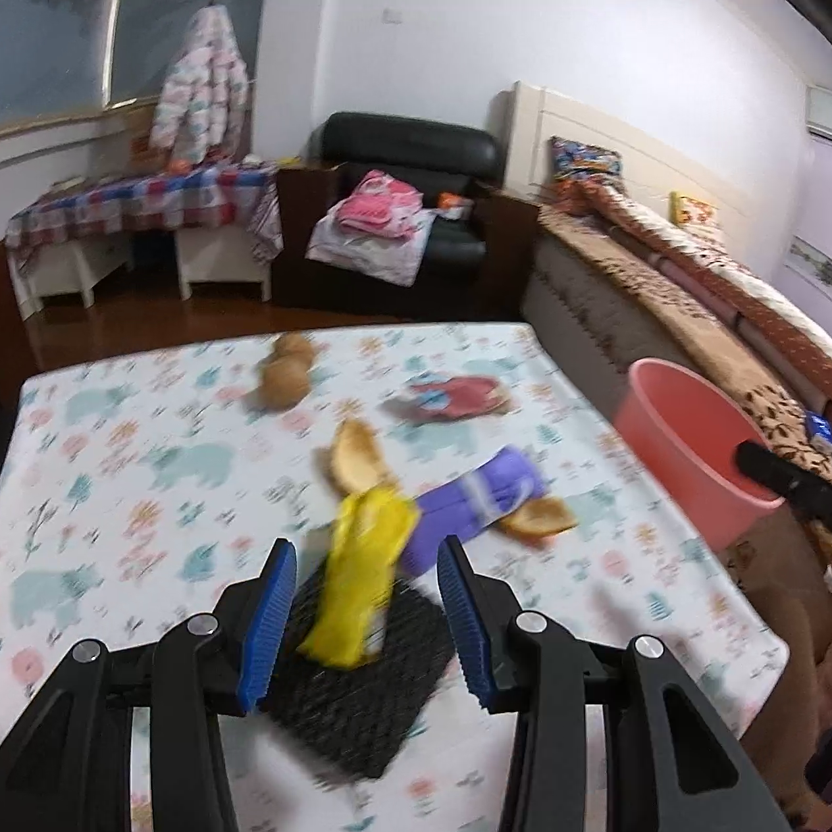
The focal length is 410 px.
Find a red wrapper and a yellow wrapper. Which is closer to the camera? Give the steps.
Red wrapper: at (459, 399), depth ~ 30.5 cm
Yellow wrapper: at (361, 580), depth ~ 16.6 cm
Comparison: 16.6 < 30.5
Answer: yellow wrapper
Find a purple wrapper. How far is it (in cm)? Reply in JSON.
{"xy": [472, 501], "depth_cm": 21.5}
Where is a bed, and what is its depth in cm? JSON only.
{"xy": [703, 297], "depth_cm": 74.8}
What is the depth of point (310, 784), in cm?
12.7
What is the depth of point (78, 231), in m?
1.173
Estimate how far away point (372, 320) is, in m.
1.431
